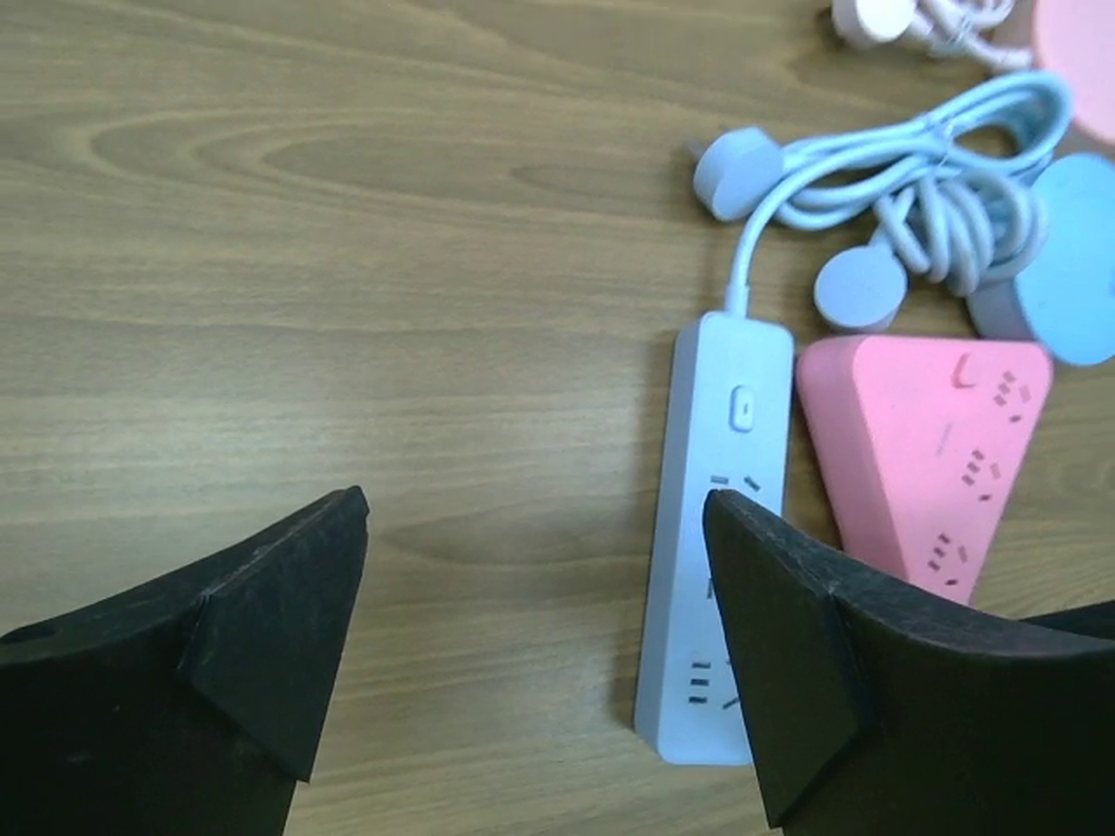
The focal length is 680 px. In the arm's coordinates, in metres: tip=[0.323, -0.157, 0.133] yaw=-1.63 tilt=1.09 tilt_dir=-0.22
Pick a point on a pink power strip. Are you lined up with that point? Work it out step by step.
Pink power strip: pixel (924, 422)
Spot straight below the gripper: (456, 523)
Gap right in the image ≈ 0.185 m
Gap up in the image ≈ 0.039 m
Image right, in the arm's axes = (cos(yaw), sin(yaw)) = (cos(-1.63), sin(-1.63)) = (-0.059, -0.998)
Image up, in the arm's axes = (-sin(yaw), cos(yaw)) = (0.998, -0.059)
Move = gap right × image right + gap up × image up = 0.185 × (-0.059, -0.998) + 0.039 × (0.998, -0.059) = (0.028, -0.187) m
Target = tip + move = (0.323, -0.157) + (0.028, -0.187) = (0.351, -0.344) m
Distance to move = √(0.028² + (-0.187)²) = 0.189 m
Lined up (within 0.02 m)? 0.189 ≥ 0.02, so no
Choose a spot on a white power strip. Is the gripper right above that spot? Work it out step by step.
White power strip: pixel (734, 361)
Spot straight below the gripper: (456, 523)
Gap right in the image ≈ 0.104 m
Gap up in the image ≈ 0.062 m
Image right, in the arm's axes = (cos(yaw), sin(yaw)) = (cos(-1.63), sin(-1.63)) = (-0.059, -0.998)
Image up, in the arm's axes = (-sin(yaw), cos(yaw)) = (0.998, -0.059)
Move = gap right × image right + gap up × image up = 0.104 × (-0.059, -0.998) + 0.062 × (0.998, -0.059) = (0.056, -0.107) m
Target = tip + move = (0.323, -0.157) + (0.056, -0.107) = (0.379, -0.264) m
Distance to move = √(0.056² + (-0.107)²) = 0.121 m
Lined up (within 0.02 m)? 0.121 ≥ 0.02, so no
